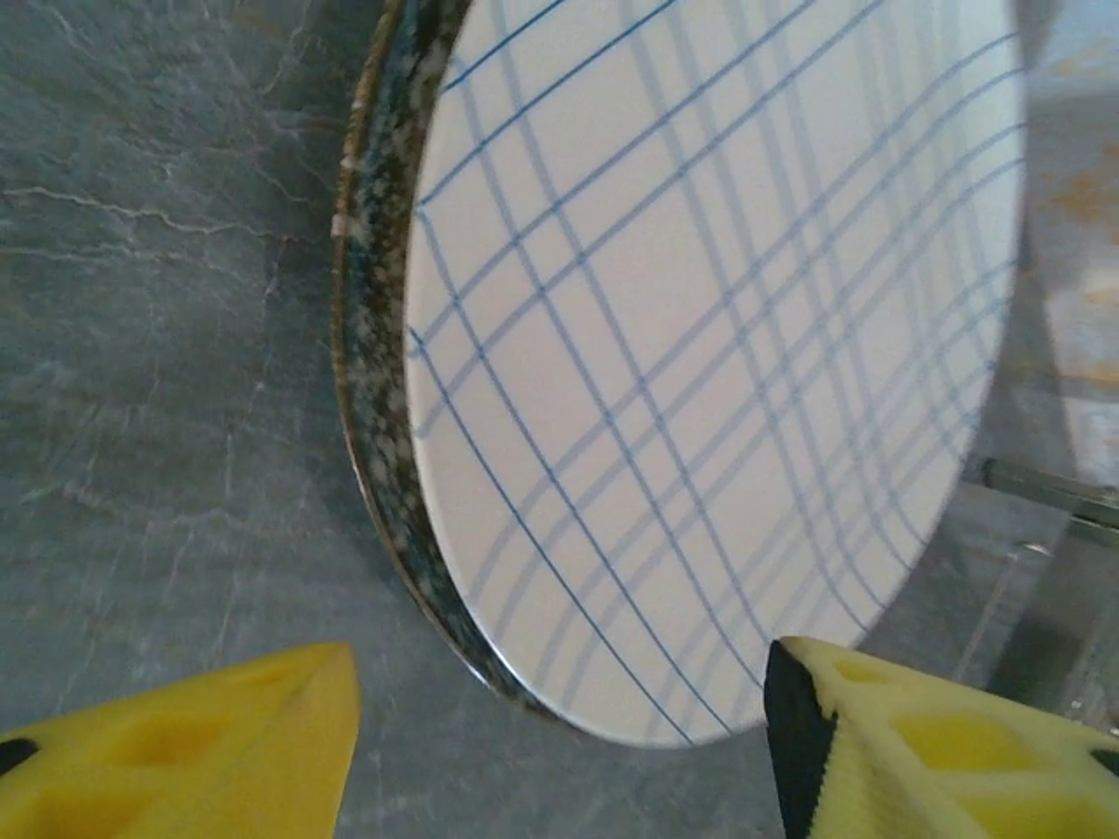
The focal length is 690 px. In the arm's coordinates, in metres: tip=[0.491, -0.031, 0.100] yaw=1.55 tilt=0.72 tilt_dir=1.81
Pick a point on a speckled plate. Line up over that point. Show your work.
Speckled plate: at (394, 100)
Going straight down, the gripper lands at: (367, 532)
Error right in the picture ≈ 0.012 m
Error up in the picture ≈ 0.081 m
Picture right, in the arm's axes = (cos(yaw), sin(yaw)) = (cos(1.55), sin(1.55)) = (0.021, 1.000)
Picture up, in the arm's axes = (-sin(yaw), cos(yaw)) = (-1.000, 0.021)
Move = error right × picture right + error up × picture up = 0.012 × (0.021, 1.000) + 0.081 × (-1.000, 0.021) = (-0.081, 0.014) m
Goal = tip + move = (0.491, -0.031) + (-0.081, 0.014) = (0.410, -0.017) m
Distance to move = √((-0.081)² + 0.014²) = 0.082 m
Lined up before the move (within 0.02 m)? 0.082 ≥ 0.02, so no
